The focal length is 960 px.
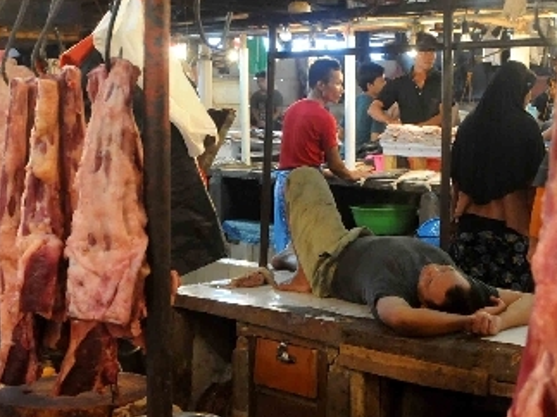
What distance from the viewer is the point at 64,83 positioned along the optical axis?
131 inches

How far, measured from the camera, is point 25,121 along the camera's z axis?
3390mm

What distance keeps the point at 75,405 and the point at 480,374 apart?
8.29ft

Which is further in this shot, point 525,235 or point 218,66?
point 218,66

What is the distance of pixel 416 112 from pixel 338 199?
8.33ft

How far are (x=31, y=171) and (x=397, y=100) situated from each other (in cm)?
1217

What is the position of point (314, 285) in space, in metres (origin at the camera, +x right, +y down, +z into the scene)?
(0.28, 0.59, 7.31)

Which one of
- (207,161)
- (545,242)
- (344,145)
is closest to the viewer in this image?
(545,242)

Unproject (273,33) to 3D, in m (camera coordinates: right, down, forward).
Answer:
(-0.04, -1.69, 9.47)

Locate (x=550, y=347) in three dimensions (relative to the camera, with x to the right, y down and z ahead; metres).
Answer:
(0.46, 0.23, 1.56)

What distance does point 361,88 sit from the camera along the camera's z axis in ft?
56.9

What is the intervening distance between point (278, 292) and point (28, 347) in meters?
4.32

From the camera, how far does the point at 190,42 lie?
53.0 ft

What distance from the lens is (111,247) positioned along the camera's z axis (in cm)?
300

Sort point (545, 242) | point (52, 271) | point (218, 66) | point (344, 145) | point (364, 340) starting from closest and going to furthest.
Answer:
point (545, 242) < point (52, 271) < point (364, 340) < point (344, 145) < point (218, 66)

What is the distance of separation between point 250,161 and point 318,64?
488 cm

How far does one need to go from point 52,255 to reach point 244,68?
11.4 m

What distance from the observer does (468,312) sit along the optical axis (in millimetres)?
6285

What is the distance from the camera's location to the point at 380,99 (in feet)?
50.9

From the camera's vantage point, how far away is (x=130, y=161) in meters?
3.00

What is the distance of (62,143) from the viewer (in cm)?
330

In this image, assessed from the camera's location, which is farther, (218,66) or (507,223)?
(218,66)

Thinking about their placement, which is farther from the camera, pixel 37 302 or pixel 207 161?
pixel 207 161
